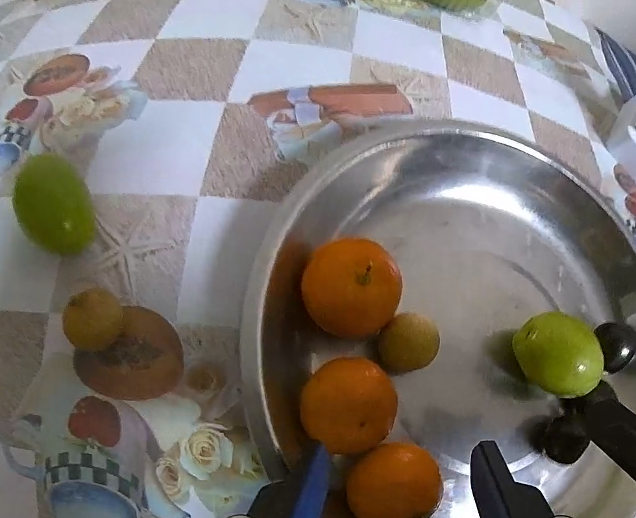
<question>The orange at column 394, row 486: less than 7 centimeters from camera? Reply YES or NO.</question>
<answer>NO.</answer>
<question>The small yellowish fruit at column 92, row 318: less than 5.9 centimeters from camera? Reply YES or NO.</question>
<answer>NO.</answer>
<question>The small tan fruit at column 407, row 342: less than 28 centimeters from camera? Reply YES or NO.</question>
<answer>YES.</answer>
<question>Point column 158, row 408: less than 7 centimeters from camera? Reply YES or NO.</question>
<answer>NO.</answer>
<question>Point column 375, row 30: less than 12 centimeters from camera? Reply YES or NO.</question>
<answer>NO.</answer>
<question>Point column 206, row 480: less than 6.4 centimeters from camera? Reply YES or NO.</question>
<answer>NO.</answer>
